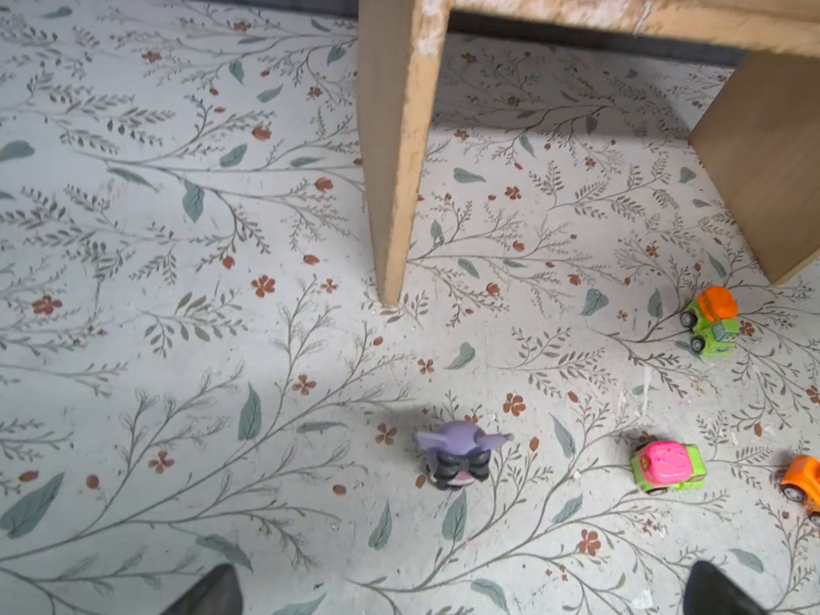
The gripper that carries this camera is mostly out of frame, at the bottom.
Prompt: is it lined up with the lilac-backed figurine near <459, 449> within 3 cm or not
Reply YES or NO.
Response: NO

Prompt: How far left or right should I steer the arm to line up with the orange car near <812, 483> in cm?
Response: right: 25.5 cm

Prompt: If the end effector travels 8.3 cm straight along where it's pointed, does it stop short of the orange car near <812, 483>? Reply YES or NO.
Response: YES

